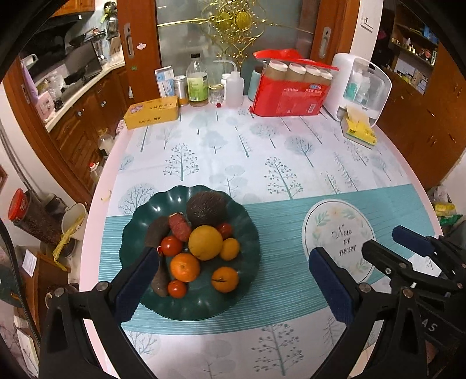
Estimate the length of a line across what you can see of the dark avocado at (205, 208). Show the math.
Actual size ≈ 6.9 cm
Edge pixels: (186, 210), (227, 207)
Size in pixels = √((227 - 186)² + (210 - 207)²) = 41 px
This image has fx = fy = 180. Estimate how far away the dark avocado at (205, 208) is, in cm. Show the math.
Depth = focal length × actual size / size in pixels = 180 × 6.9 / 41 = 30.3 cm
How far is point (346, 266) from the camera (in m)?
0.28
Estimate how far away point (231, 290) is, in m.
0.24
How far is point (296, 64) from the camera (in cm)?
40.8
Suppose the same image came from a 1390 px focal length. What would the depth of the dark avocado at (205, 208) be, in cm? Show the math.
Depth = focal length × actual size / size in pixels = 1390 × 6.9 / 41 = 233.9 cm
